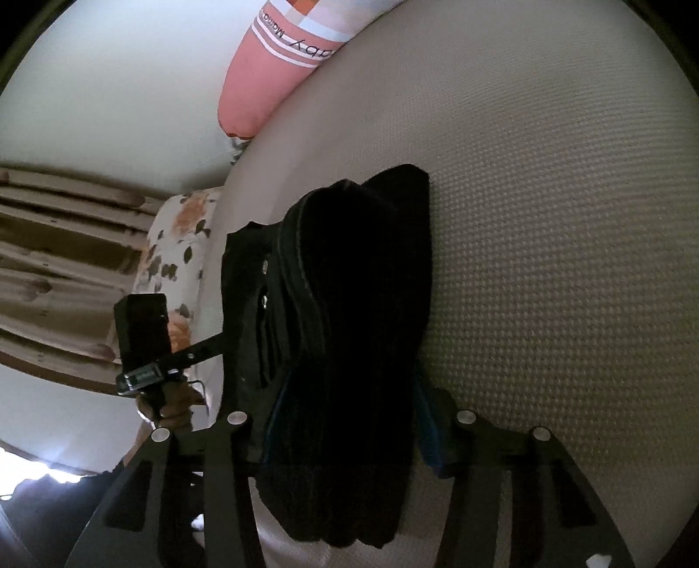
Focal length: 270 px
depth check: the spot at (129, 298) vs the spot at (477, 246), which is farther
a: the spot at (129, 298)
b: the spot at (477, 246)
a
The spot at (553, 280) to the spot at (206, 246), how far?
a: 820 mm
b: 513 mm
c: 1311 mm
a
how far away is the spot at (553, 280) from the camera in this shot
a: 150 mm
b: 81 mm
b
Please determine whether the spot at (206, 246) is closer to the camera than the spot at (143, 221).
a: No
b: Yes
b
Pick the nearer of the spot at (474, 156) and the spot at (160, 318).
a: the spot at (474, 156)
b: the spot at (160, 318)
a
